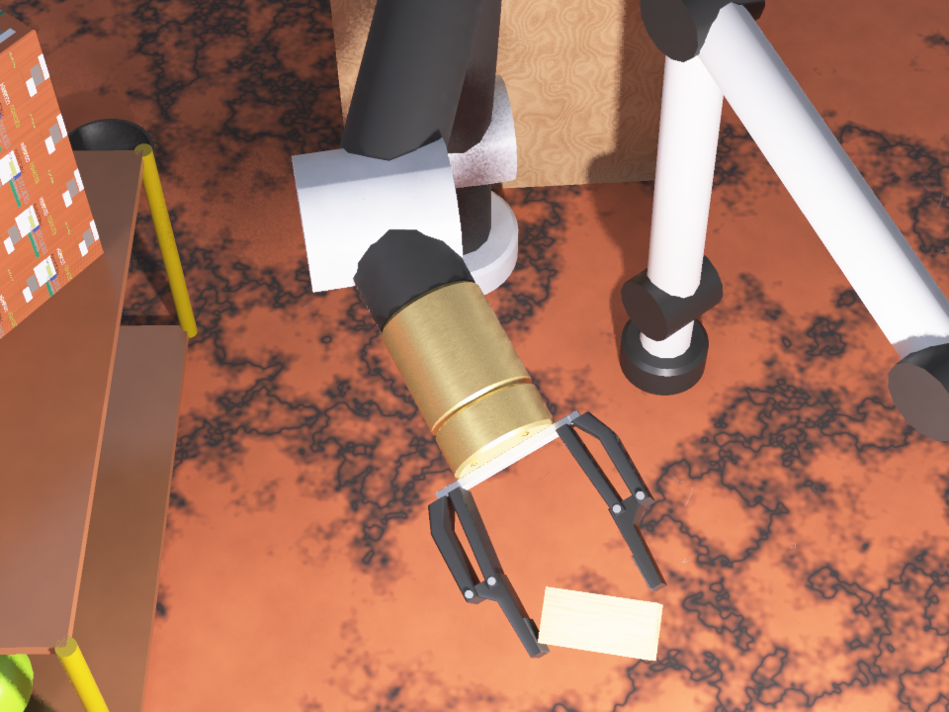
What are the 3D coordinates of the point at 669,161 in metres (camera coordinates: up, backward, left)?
(0.134, -1.110, -0.134)

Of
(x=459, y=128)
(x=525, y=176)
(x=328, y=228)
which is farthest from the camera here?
(x=525, y=176)

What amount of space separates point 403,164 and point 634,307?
346 mm

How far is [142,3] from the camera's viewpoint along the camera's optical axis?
158.3 cm

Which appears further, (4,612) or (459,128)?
(459,128)

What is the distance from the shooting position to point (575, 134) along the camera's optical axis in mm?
1386

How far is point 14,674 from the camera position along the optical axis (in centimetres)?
109.6

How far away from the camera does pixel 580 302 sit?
1359 mm

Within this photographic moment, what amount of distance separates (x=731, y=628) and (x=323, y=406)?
367mm

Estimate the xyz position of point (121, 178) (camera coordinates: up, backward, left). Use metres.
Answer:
(0.127, -1.152, 0.252)

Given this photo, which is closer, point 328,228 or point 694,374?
point 328,228

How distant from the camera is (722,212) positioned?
1.417 meters

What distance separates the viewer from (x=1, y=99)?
952mm

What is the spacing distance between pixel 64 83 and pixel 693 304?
0.662 meters

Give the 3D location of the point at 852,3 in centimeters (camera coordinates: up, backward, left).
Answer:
(34.4, -157.2, -36.9)

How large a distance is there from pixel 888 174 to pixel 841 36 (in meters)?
0.179

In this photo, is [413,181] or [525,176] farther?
[525,176]

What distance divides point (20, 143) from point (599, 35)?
0.505 m

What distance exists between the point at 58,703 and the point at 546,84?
62.0 cm

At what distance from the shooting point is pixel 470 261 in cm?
134.1

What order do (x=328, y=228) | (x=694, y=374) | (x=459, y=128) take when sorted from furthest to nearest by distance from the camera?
(x=694, y=374) → (x=459, y=128) → (x=328, y=228)

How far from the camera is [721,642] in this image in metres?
1.174

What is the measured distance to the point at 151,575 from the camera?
120.1cm
